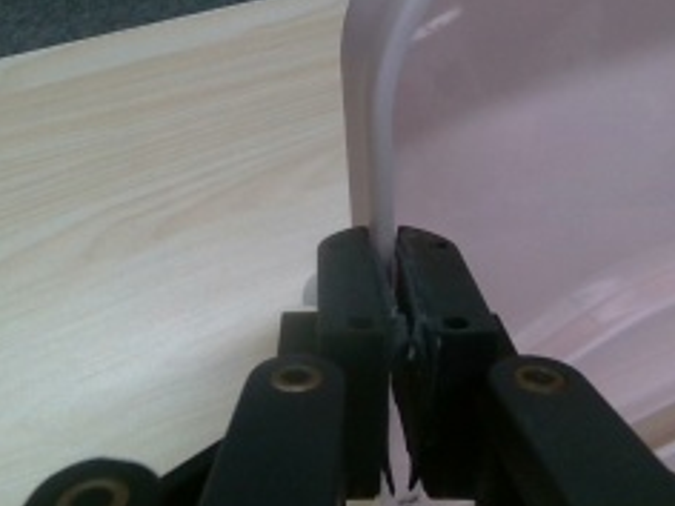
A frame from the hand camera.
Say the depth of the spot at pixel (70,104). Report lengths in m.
0.310 meters
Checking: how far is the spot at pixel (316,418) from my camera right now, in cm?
6.6 centimeters
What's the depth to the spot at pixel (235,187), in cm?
31.8 centimeters
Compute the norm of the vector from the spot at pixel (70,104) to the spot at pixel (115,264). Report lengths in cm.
8.7 centimeters
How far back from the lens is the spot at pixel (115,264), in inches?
11.7 inches
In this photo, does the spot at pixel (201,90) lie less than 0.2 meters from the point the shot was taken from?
nope
